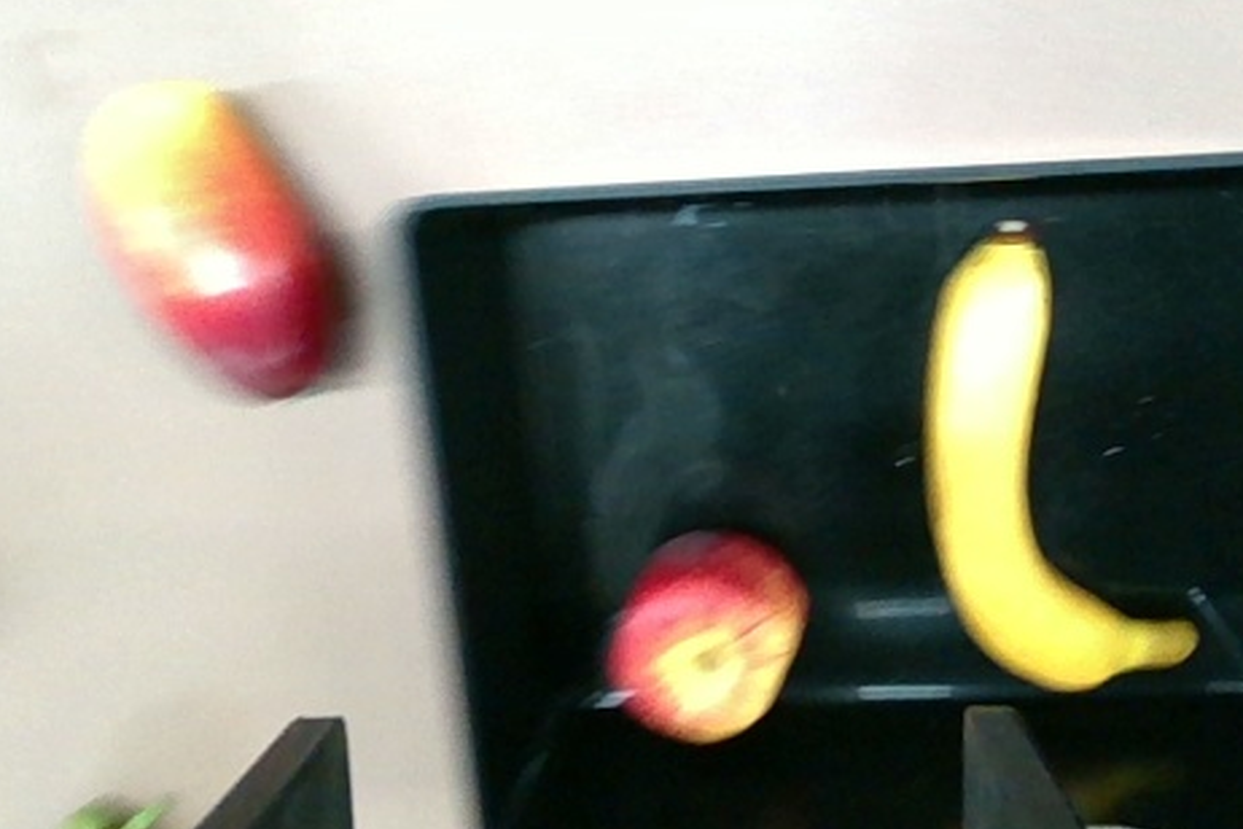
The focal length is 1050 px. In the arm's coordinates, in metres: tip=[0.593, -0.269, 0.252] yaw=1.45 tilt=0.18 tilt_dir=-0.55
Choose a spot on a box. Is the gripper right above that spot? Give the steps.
Box: at (657, 359)
Going straight down, the gripper lands at: (751, 340)
Offset right in the picture ~ -0.037 m
Offset up in the picture ~ -0.008 m
Picture right, in the arm's axes = (cos(yaw), sin(yaw)) = (cos(1.45), sin(1.45)) = (0.121, 0.993)
Picture up, in the arm's axes = (-sin(yaw), cos(yaw)) = (-0.993, 0.121)
Move = offset right * picture right + offset up * picture up = -0.037 * (0.121, 0.993) + (-0.008) * (-0.993, 0.121) = (0.003, -0.038) m
New position = tip + move = (0.593, -0.269) + (0.003, -0.038) = (0.596, -0.307) m
Distance to move = sqrt(0.003**2 + (-0.038)**2) = 0.038 m
Lined up (within 0.02 m)? 0.038 >= 0.02, so no
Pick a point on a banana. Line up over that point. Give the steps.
Banana: at (1029, 615)
Going straight down, the gripper lands at: (751, 340)
Offset right in the picture ~ 0.106 m
Offset up in the picture ~ -0.098 m
Picture right, in the arm's axes = (cos(yaw), sin(yaw)) = (cos(1.45), sin(1.45)) = (0.121, 0.993)
Picture up, in the arm's axes = (-sin(yaw), cos(yaw)) = (-0.993, 0.121)
Move = offset right * picture right + offset up * picture up = 0.106 * (0.121, 0.993) + (-0.098) * (-0.993, 0.121) = (0.110, 0.093) m
New position = tip + move = (0.593, -0.269) + (0.110, 0.093) = (0.703, -0.176) m
Distance to move = sqrt(0.110**2 + 0.093**2) = 0.144 m
Lined up before the move (within 0.02 m)? 0.144 >= 0.02, so no
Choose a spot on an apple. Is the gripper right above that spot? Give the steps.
Apple: at (717, 606)
Going straight down, the gripper lands at: (751, 340)
Offset right in the picture ~ -0.010 m
Offset up in the picture ~ -0.083 m
Picture right, in the arm's axes = (cos(yaw), sin(yaw)) = (cos(1.45), sin(1.45)) = (0.121, 0.993)
Picture up, in the arm's axes = (-sin(yaw), cos(yaw)) = (-0.993, 0.121)
Move = offset right * picture right + offset up * picture up = -0.010 * (0.121, 0.993) + (-0.083) * (-0.993, 0.121) = (0.081, -0.020) m
New position = tip + move = (0.593, -0.269) + (0.081, -0.020) = (0.674, -0.289) m
Distance to move = sqrt(0.081**2 + (-0.020)**2) = 0.083 m
Lined up (within 0.02 m)? 0.083 >= 0.02, so no
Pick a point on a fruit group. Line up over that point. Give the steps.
Fruit group: at (211, 235)
Going straight down, the gripper lands at: (751, 340)
Offset right in the picture ~ -0.185 m
Offset up in the picture ~ 0.051 m
Picture right, in the arm's axes = (cos(yaw), sin(yaw)) = (cos(1.45), sin(1.45)) = (0.121, 0.993)
Picture up, in the arm's axes = (-sin(yaw), cos(yaw)) = (-0.993, 0.121)
Move = offset right * picture right + offset up * picture up = -0.185 * (0.121, 0.993) + 0.051 * (-0.993, 0.121) = (-0.073, -0.178) m
New position = tip + move = (0.593, -0.269) + (-0.073, -0.178) = (0.520, -0.447) m
Distance to move = sqrt((-0.073)**2 + (-0.178)**2) = 0.192 m
Lined up before the move (within 0.02 m)? 0.192 >= 0.02, so no
